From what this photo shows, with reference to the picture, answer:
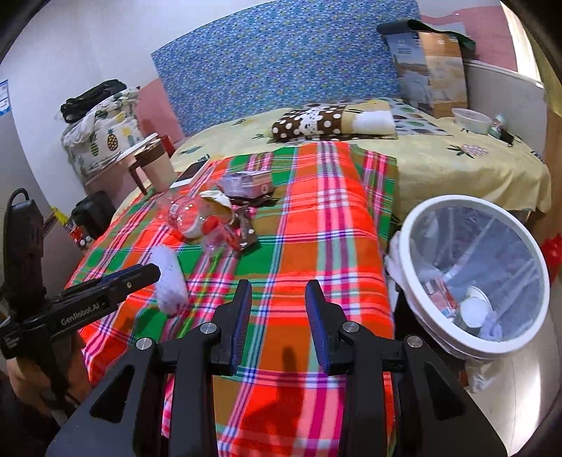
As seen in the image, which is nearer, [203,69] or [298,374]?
[298,374]

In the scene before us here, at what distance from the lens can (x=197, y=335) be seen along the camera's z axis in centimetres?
7.3

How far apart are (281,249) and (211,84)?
1510 millimetres

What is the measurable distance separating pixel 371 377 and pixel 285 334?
0.133 meters

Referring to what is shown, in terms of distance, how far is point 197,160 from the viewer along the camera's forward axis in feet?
3.096

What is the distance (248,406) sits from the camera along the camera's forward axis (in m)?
0.130

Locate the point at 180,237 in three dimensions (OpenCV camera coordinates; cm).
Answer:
(-15.6, 0.6, 33.6)

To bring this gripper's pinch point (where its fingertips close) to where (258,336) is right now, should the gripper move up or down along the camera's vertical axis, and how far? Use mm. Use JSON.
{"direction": "down", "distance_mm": 56}

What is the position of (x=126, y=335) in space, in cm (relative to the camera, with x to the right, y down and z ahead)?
(-18.6, 12.7, 20.2)

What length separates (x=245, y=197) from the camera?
0.337m

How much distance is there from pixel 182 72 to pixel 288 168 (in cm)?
146.4

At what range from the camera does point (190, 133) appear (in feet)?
4.866

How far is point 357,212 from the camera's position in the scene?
10.63 inches

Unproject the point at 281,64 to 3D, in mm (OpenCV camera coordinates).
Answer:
(41, -1098, 1093)

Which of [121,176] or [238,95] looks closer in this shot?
[121,176]

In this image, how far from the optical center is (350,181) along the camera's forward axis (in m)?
0.333

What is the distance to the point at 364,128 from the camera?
648mm

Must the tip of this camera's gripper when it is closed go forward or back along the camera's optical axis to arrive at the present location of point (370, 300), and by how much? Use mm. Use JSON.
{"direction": "forward", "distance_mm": 49}

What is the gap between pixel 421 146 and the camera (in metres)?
0.555

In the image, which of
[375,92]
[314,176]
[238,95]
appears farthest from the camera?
[238,95]

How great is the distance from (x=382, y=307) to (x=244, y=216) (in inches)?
8.53

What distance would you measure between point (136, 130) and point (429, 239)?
1.479 m

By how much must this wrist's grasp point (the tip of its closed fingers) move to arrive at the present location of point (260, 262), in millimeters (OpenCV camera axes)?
(-18, -4, 123)

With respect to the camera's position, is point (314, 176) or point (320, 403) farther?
point (314, 176)

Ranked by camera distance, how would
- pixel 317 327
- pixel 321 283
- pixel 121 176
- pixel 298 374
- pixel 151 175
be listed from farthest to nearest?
pixel 121 176 > pixel 151 175 > pixel 321 283 > pixel 298 374 > pixel 317 327

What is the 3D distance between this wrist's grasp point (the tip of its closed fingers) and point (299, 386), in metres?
0.085

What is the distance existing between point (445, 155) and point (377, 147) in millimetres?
232
